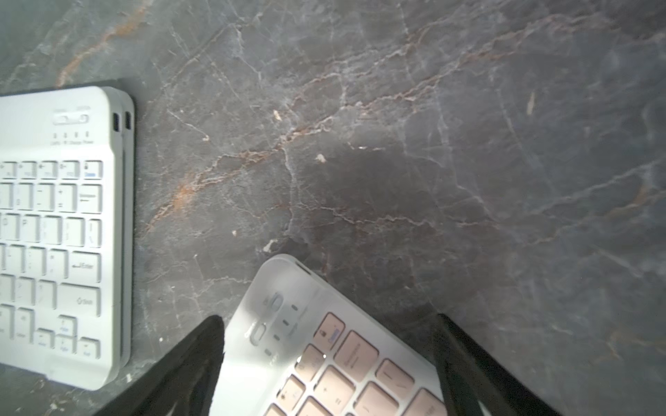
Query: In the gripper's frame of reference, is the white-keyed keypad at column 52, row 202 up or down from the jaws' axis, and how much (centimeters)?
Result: Shift 2.6 cm up.
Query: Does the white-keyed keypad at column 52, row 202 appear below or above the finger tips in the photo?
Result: The white-keyed keypad at column 52, row 202 appears above the finger tips in the photo.
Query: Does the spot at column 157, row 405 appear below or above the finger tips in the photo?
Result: In the photo, the spot at column 157, row 405 is below the finger tips.
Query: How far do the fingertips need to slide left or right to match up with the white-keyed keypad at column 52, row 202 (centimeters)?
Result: Probably 16.4 cm to the left.
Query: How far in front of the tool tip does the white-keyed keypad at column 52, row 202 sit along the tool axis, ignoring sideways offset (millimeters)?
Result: About 58 mm along the axis.
